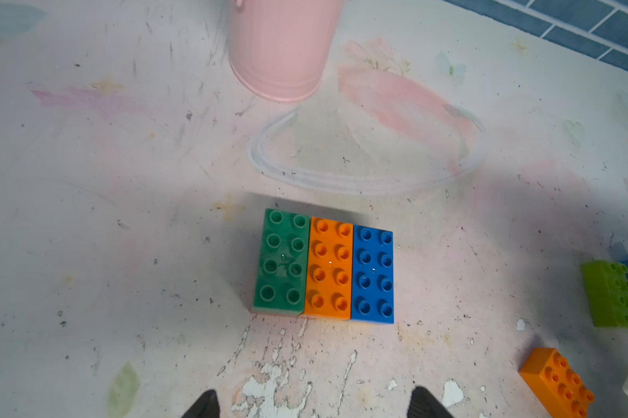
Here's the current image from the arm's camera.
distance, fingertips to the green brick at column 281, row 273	0.090 m
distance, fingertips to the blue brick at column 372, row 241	0.123 m
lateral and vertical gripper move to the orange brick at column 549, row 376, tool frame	right 0.194 m; down 0.107 m
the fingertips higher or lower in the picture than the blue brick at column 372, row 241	lower
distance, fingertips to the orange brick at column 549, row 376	0.238 m
